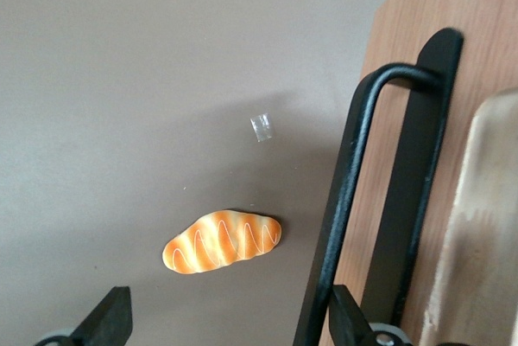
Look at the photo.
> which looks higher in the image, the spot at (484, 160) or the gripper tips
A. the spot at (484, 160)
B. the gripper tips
A. the spot at (484, 160)
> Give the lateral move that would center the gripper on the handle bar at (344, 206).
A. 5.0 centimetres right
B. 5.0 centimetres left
A. 5.0 centimetres right
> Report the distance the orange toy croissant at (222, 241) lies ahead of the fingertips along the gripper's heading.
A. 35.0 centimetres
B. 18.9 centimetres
B. 18.9 centimetres
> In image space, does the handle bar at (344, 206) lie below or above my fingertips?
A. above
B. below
A. above
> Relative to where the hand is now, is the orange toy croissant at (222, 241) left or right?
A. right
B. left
B. left
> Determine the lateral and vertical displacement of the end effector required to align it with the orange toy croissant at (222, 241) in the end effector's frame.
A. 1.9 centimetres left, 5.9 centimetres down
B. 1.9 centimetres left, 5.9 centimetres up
A. 1.9 centimetres left, 5.9 centimetres down
